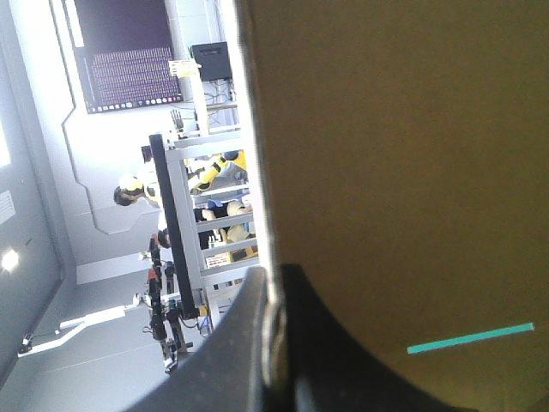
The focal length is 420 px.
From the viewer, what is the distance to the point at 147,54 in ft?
14.724

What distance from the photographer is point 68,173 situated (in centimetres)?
457.9

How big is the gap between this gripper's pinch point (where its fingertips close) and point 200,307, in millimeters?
1996

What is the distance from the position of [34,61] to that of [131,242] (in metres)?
2.136

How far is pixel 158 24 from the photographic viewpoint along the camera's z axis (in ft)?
14.572

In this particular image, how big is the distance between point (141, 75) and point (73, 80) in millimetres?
675

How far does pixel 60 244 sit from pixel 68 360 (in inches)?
54.84

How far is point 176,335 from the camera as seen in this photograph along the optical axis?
207.4cm

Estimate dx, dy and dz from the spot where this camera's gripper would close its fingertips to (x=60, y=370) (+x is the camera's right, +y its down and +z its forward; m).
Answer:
(-1.781, 1.539, 3.504)

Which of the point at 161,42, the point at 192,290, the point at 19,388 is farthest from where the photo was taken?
the point at 161,42

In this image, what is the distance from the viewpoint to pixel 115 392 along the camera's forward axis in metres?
3.357

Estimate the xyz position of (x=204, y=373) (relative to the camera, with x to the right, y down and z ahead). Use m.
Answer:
(-0.011, 0.031, 0.069)

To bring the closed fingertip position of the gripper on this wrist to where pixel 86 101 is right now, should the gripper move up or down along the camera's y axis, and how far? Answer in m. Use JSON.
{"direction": "up", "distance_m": 0.897}

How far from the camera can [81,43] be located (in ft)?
14.181

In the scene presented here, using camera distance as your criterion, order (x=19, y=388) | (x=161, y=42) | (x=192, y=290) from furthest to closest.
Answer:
(x=161, y=42), (x=19, y=388), (x=192, y=290)

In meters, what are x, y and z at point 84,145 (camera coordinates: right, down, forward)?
(-1.982, -0.418, 4.539)

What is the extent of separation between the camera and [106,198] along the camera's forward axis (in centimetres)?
474.2

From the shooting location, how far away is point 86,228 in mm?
4768

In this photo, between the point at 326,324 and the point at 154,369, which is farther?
the point at 154,369

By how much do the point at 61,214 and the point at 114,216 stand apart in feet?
1.779

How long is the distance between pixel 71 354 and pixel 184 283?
2.544 m

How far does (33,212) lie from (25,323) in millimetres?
1063

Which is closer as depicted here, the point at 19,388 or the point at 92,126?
the point at 19,388

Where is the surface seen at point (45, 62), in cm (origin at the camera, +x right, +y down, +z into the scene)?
(-225.7, -122.5, 428.2)

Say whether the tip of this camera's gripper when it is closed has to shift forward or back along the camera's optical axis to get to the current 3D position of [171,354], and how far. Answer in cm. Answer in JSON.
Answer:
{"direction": "forward", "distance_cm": 191.0}

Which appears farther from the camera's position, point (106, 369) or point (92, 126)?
point (92, 126)

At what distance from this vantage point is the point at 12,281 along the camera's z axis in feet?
12.338
